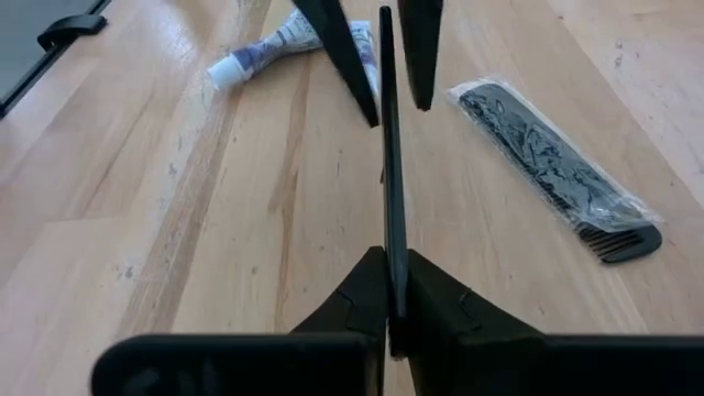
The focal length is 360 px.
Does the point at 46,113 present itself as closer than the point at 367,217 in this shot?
No

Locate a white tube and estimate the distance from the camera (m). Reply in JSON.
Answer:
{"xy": [279, 50], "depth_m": 0.251}

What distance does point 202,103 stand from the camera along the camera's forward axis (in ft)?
0.807

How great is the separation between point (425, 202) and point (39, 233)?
8.04 inches

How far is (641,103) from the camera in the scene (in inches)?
7.86

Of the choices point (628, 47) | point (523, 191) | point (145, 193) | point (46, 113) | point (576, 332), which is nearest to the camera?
point (576, 332)

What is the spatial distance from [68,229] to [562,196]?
25.1 centimetres

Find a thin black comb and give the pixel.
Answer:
(387,143)

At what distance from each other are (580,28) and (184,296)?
11.98 inches

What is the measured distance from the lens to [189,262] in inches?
6.61

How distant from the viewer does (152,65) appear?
0.287 metres

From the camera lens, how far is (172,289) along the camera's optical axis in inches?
6.31

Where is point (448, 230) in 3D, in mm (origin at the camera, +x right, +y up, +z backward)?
(44, -14, -163)

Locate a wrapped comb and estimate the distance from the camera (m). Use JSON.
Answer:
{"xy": [559, 171], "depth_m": 0.176}

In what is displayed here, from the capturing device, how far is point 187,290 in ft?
0.522

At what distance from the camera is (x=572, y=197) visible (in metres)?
0.166

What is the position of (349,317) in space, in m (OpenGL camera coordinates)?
(-0.001, -0.021, -0.063)

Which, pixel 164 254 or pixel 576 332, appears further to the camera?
pixel 164 254

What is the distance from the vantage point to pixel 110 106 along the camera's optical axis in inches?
10.14

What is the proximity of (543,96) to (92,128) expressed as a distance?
295 mm
